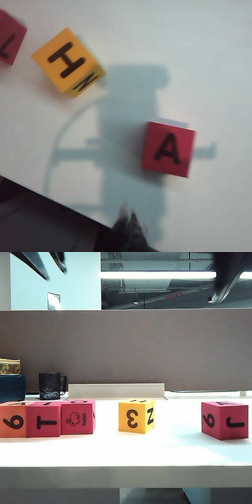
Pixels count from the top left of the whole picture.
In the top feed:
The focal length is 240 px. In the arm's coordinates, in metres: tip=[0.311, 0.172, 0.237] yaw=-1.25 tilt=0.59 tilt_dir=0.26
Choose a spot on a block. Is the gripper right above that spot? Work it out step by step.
Block: at (168, 150)
Spot straight below the gripper: (139, 160)
Gap right in the image ~ 0.031 m
Gap up in the image ~ 0.017 m
Image right, in the arm's axes = (cos(yaw), sin(yaw)) = (cos(-1.25), sin(-1.25)) = (0.315, -0.949)
Image up, in the arm's axes = (-sin(yaw), cos(yaw)) = (0.949, 0.315)
Move = gap right * image right + gap up * image up = 0.031 * (0.315, -0.949) + 0.017 * (0.949, 0.315) = (0.026, -0.024) m
Goal = tip + move = (0.311, 0.172) + (0.026, -0.024) = (0.337, 0.148) m
Length of the move = sqrt(0.026**2 + (-0.024)**2) = 0.035 m
Lined up (within 0.02 m)? 0.035 >= 0.02, so no
